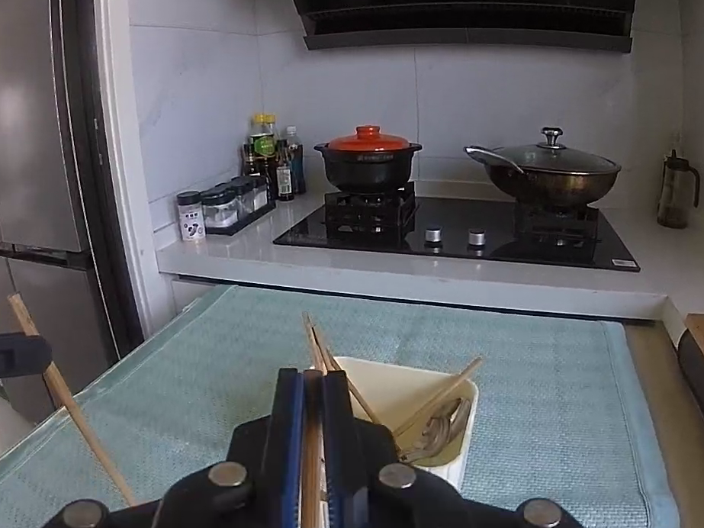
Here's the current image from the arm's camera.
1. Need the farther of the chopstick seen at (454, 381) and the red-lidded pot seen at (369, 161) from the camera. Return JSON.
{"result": "red-lidded pot"}
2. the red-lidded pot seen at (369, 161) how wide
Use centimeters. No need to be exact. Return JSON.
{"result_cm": 20}
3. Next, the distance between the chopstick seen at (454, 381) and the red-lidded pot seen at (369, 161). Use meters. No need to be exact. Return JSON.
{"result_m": 0.67}
